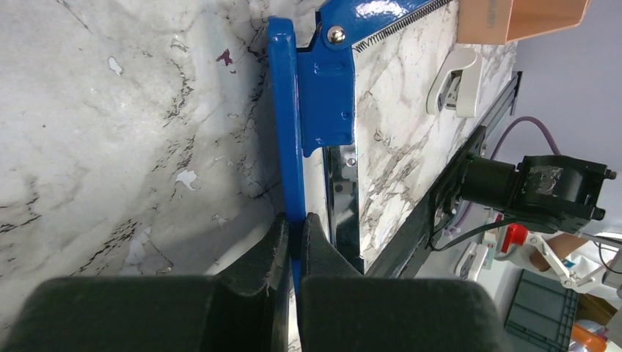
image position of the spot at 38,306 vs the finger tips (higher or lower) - lower
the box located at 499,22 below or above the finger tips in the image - above
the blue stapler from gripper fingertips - 68 mm
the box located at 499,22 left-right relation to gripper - right
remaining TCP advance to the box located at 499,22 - 198 mm
